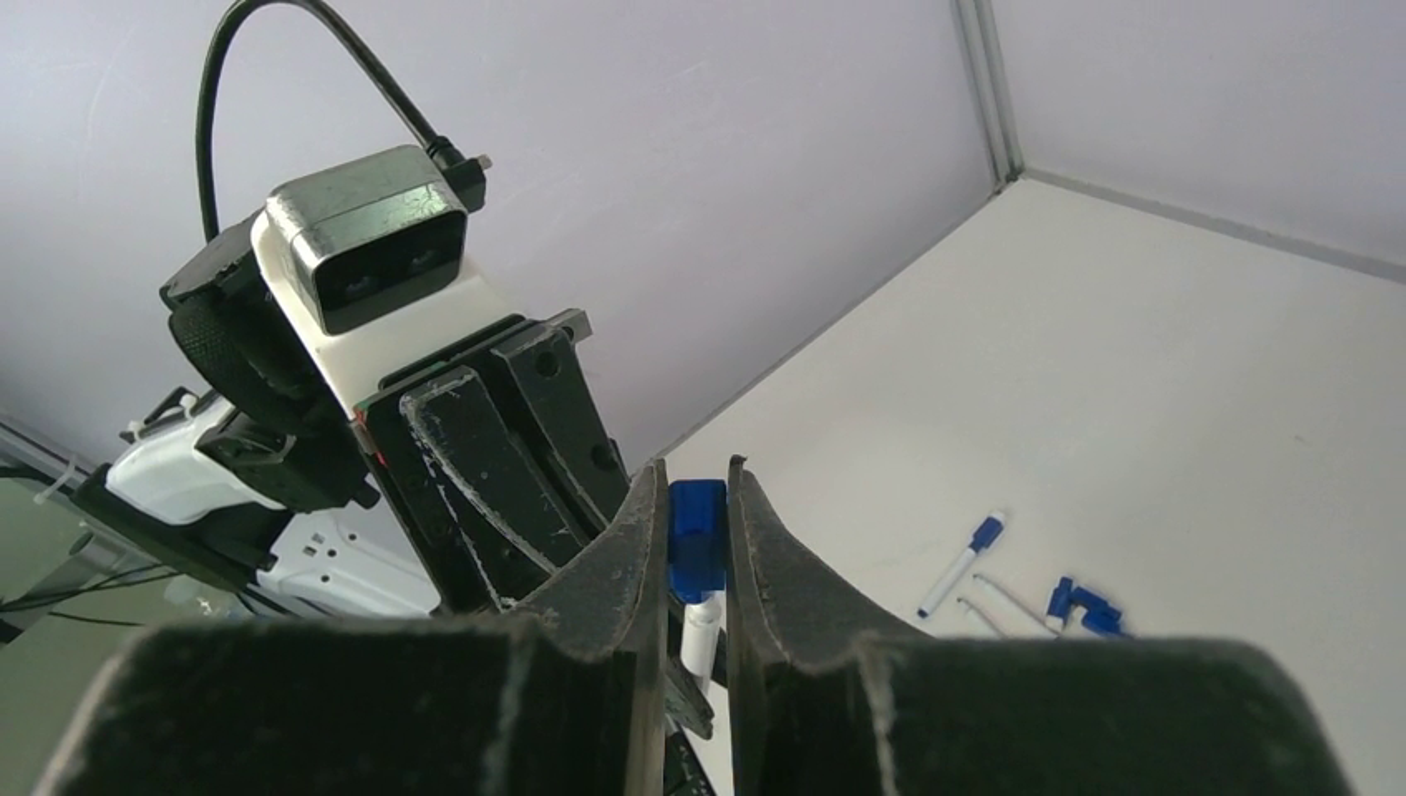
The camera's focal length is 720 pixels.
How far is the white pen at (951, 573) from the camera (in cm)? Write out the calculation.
Real span ≈ 11.2 cm
Edge pixels: (917, 614), (1002, 514)
Apparent span = √((1002 - 917)² + (614 - 514)²) = 131 px
Depth = focal length · real span / apparent span = 720 · 11.2 / 131 = 61.6 cm
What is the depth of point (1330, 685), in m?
0.44
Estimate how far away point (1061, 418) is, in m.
0.65
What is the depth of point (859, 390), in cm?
79.1
